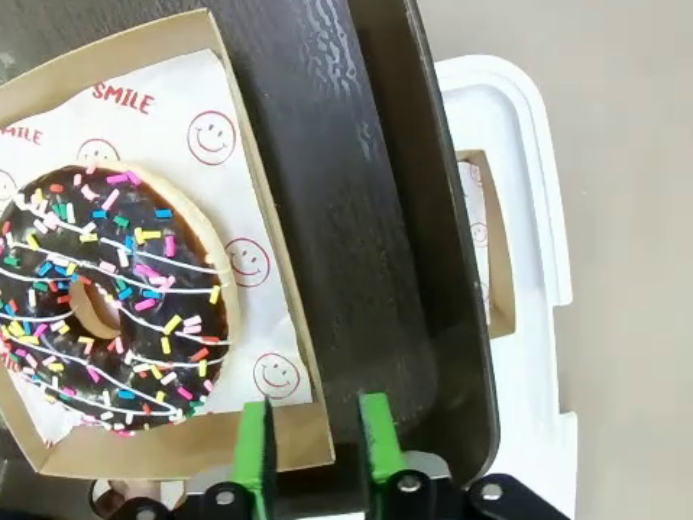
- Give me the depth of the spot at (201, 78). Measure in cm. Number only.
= 13.8
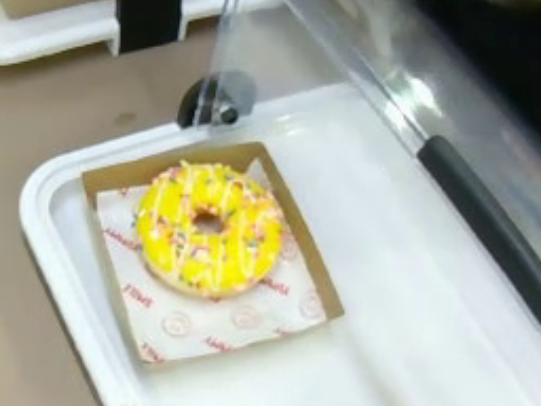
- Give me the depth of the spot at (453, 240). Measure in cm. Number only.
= 54.7
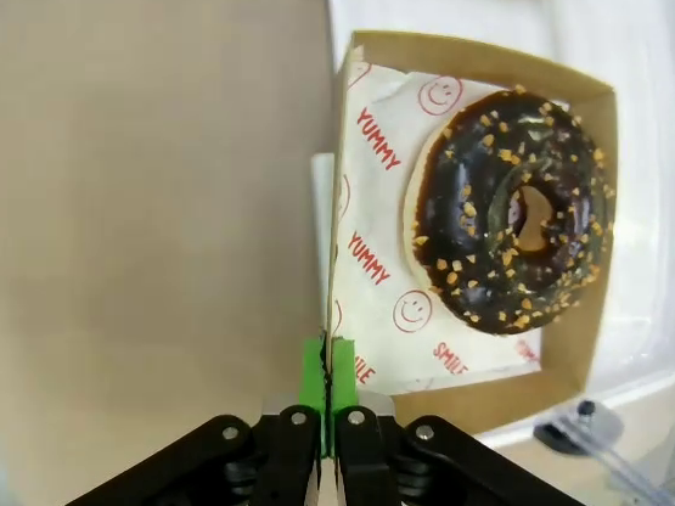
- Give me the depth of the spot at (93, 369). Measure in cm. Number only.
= 23.4
